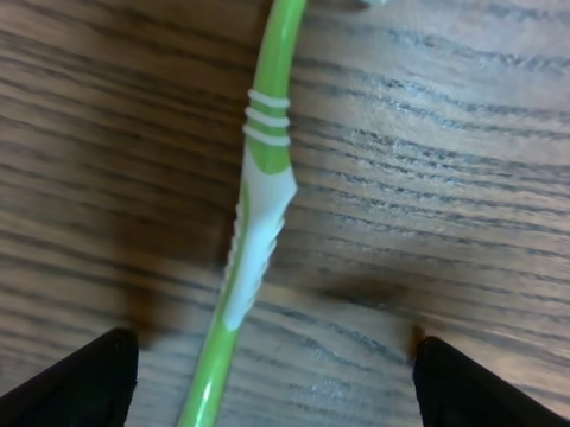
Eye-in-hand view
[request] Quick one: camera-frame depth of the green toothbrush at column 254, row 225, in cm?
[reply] 8.1
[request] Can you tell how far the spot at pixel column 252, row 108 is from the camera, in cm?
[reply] 7.7
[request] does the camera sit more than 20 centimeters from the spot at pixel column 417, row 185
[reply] no
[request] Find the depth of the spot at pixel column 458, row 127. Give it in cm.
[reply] 8.4
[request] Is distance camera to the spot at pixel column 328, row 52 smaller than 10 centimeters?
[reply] yes
